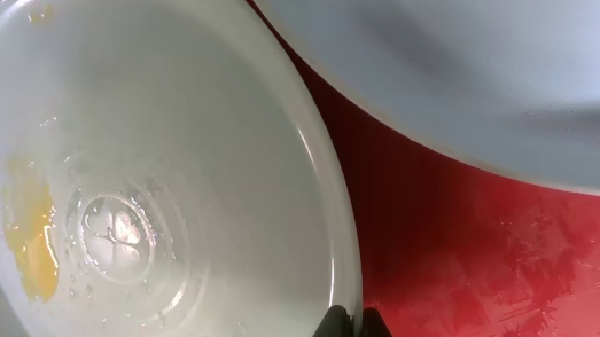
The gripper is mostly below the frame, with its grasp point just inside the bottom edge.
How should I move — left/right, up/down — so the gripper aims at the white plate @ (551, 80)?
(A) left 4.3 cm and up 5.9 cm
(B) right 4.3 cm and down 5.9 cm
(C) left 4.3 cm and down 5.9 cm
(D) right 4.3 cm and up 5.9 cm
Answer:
D
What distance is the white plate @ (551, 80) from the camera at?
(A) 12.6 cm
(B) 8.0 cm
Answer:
B
